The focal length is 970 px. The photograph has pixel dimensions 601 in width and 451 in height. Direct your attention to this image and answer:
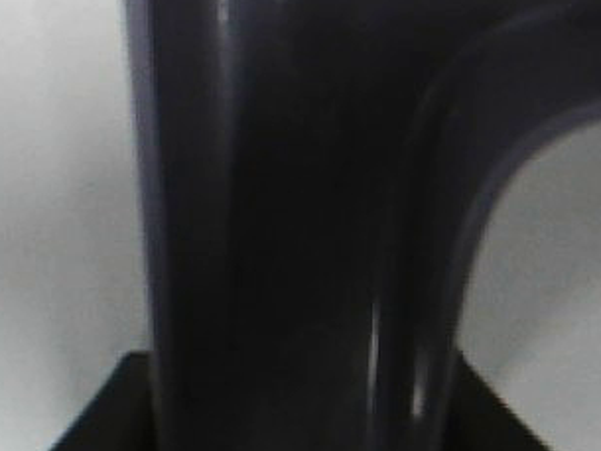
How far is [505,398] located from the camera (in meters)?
0.134

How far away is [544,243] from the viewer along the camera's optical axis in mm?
123

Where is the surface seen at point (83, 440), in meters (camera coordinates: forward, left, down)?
(0.095, 0.021, 0.021)

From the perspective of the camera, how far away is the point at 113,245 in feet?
0.394

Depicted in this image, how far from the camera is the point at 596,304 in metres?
0.127

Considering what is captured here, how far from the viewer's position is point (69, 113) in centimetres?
11.2

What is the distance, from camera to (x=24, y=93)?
110mm

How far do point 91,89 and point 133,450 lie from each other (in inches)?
1.62

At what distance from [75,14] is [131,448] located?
0.047m

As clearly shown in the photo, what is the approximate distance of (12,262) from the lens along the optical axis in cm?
12.2

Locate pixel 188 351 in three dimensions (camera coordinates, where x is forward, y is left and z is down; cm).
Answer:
(11.9, 1.4, 1.5)

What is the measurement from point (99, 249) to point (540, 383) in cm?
6.1

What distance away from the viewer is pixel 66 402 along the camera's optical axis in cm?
13.3

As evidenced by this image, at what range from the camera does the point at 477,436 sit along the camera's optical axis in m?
0.096

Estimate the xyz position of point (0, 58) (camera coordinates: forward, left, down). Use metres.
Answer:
(0.108, 0.034, -0.019)
